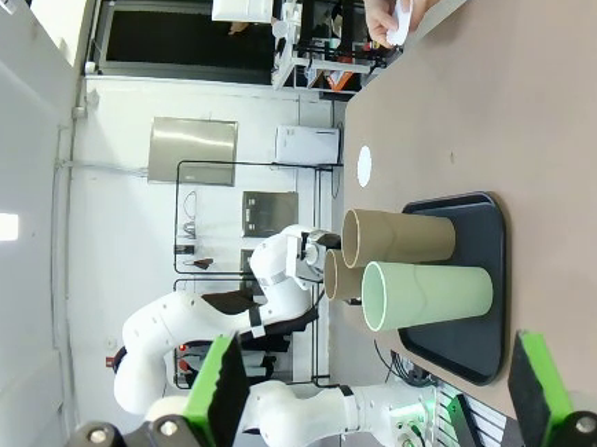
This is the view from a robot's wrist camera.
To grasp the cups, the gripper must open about seven centimetres.
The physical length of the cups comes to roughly eighteen centimetres.
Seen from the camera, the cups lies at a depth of sixty centimetres.
